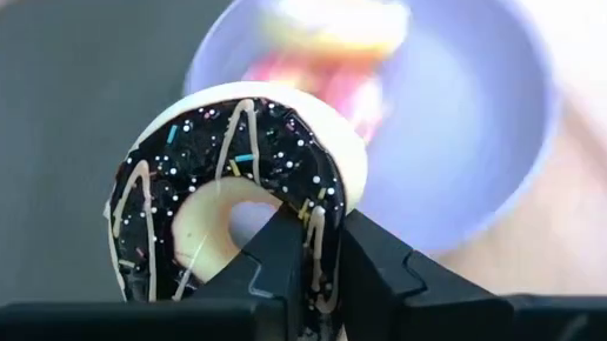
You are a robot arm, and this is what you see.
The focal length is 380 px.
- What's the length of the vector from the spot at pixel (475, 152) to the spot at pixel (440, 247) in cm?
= 5.6
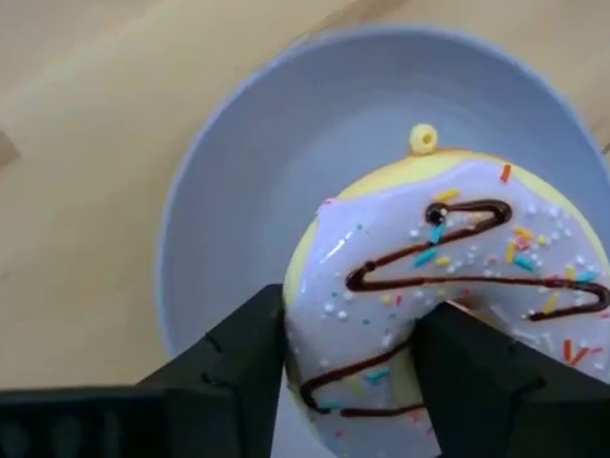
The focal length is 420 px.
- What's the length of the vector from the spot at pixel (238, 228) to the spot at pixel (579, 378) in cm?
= 13.8
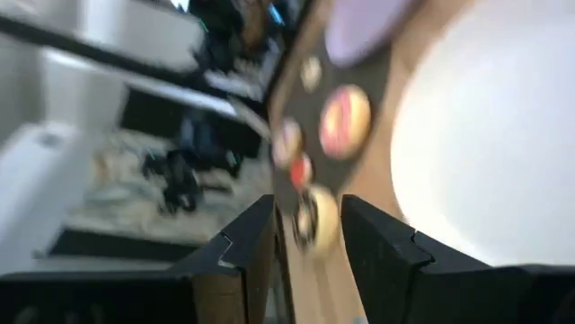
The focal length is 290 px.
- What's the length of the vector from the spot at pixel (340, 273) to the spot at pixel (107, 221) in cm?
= 247.3
